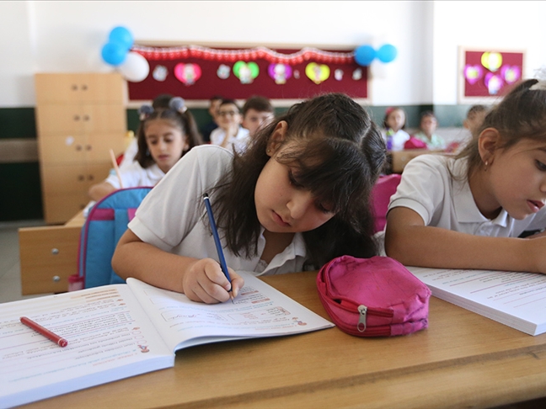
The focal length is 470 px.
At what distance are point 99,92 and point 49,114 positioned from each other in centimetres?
53

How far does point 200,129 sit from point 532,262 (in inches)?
190

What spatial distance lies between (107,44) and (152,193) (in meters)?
4.47

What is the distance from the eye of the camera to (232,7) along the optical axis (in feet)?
17.8

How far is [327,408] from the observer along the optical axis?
1.38 ft

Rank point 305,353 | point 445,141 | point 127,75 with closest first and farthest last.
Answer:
point 305,353, point 127,75, point 445,141

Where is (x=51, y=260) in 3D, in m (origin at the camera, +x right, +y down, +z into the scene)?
(-0.63, 0.16, 1.37)

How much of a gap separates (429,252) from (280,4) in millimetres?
5256

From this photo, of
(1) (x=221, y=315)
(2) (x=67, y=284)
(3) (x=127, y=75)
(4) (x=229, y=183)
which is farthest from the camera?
(3) (x=127, y=75)

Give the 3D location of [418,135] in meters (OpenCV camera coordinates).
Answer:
(1.84, -0.88, 5.86)

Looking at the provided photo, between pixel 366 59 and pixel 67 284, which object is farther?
pixel 366 59

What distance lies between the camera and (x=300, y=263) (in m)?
1.01

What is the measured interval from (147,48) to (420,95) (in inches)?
136

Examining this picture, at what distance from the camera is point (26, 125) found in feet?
16.5

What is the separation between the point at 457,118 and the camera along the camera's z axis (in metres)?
6.05

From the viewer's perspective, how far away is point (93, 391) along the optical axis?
0.45m

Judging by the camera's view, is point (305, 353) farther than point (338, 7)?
No

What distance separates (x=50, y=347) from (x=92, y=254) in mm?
726

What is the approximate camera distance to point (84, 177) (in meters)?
4.91

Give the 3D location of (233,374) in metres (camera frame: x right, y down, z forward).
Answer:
(-0.04, 0.17, 0.48)

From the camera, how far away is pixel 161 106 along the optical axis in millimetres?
2752

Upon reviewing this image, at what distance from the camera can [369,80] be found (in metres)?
5.89

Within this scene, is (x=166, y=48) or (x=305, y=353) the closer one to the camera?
(x=305, y=353)
